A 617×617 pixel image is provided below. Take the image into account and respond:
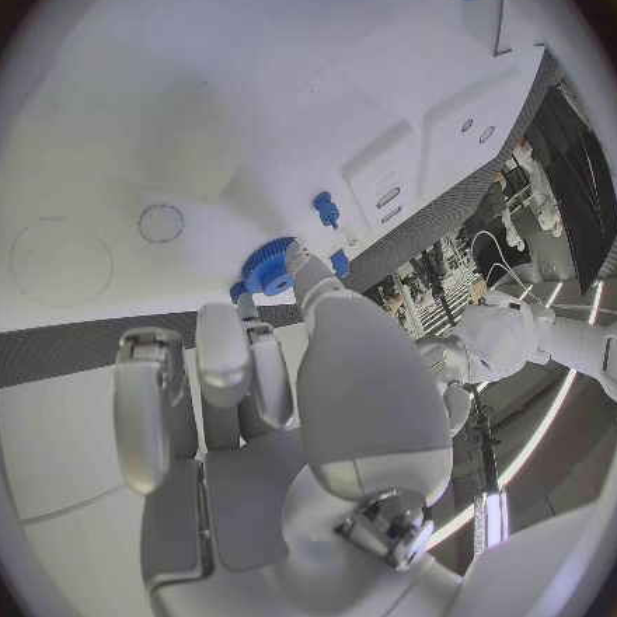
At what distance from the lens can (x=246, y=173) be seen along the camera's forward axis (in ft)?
0.262

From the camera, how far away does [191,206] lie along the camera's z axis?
0.078 metres

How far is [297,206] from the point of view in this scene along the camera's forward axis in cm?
12.4

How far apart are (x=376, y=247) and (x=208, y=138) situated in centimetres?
28.8

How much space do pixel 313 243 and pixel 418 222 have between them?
225 millimetres

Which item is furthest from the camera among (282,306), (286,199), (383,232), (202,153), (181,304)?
(282,306)

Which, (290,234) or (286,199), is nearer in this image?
(286,199)

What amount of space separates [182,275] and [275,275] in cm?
7.3

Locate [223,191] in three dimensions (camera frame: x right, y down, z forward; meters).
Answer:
(-0.041, -0.047, 0.082)

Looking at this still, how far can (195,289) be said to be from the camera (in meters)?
0.142

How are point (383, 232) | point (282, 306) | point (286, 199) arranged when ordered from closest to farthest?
point (286, 199), point (383, 232), point (282, 306)

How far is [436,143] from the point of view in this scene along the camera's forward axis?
4.21 inches

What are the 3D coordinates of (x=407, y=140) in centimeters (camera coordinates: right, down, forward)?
(6.5, -8.8, 9.7)

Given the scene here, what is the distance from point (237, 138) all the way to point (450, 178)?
23.8cm

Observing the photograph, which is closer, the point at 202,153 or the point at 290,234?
the point at 202,153

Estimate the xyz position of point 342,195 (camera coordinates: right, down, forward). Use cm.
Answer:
(2.6, -6.9, 13.5)

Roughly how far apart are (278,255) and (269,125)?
0.284 feet

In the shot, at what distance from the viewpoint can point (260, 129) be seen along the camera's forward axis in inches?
2.50

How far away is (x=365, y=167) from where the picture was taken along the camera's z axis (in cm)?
10.8

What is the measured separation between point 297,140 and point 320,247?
11.9 centimetres

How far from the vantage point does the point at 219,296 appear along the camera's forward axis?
17.3 cm

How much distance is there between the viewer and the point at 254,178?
0.086 m

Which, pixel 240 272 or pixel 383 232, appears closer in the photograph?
pixel 240 272
